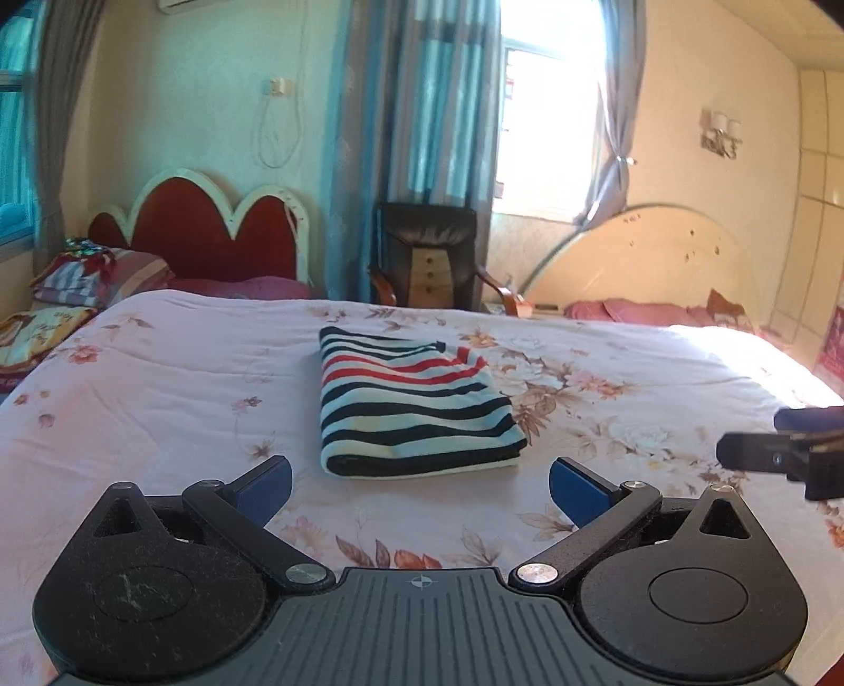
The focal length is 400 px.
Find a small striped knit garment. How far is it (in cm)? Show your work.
Location: (414, 409)
Opposite edges: (320, 403), (510, 401)
Span in the image = sqrt((510 - 320)**2 + (403 - 401)**2) = 190 px
True span ~ 21.6 cm
Depth = focal length * true span / span in the image = 400 * 21.6 / 190 = 45.5 cm
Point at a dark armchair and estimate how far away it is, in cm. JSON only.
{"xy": [430, 253], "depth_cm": 167.8}
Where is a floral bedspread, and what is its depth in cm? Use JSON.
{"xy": [159, 390], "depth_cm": 45.6}
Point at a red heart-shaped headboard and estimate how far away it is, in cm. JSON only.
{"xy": [211, 237], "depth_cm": 171.2}
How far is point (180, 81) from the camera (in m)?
1.368
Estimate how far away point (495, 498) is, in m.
0.377
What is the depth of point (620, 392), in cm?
58.9
